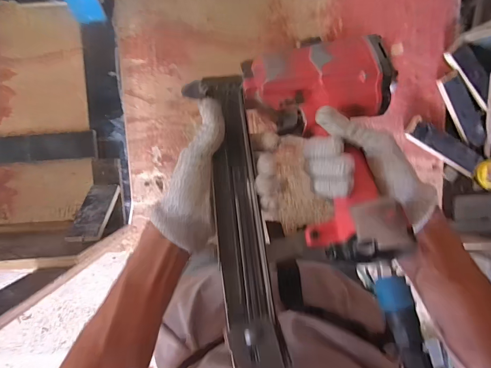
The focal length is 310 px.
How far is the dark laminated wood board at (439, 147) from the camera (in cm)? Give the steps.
Opposite edges: (409, 125), (477, 166)
Actual span ≈ 17.9 cm
Apparent span = √((477 - 409)² + (166 - 125)²) = 79 px
Depth = focal length · actual span / apparent span = 310 · 17.9 / 79 = 70.2 cm
